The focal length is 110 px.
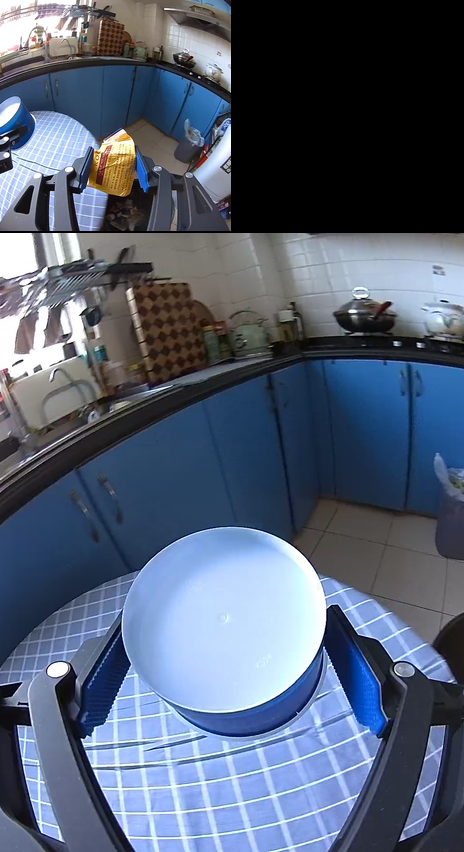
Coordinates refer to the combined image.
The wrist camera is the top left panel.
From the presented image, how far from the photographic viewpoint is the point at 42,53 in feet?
2.446

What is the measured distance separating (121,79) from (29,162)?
86.4 cm

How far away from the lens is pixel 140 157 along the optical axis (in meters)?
0.088

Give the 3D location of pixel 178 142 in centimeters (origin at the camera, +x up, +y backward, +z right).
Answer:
(-33.5, -120.3, 80.2)

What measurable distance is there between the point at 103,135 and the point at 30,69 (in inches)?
35.42

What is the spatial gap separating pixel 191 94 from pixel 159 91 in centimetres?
38.5

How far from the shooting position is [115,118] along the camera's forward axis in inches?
43.48

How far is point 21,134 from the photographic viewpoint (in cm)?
11.5

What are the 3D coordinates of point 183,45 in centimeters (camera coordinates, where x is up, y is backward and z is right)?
(104.8, -113.3, 100.6)

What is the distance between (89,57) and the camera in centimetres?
77.0

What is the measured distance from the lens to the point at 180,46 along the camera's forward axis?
3.870 feet

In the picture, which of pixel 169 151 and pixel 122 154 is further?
pixel 169 151

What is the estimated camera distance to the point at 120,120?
3.938 ft

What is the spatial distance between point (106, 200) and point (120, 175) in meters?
0.162

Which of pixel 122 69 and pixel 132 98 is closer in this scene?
pixel 122 69

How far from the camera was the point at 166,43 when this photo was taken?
131.6cm

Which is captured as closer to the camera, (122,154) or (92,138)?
(122,154)
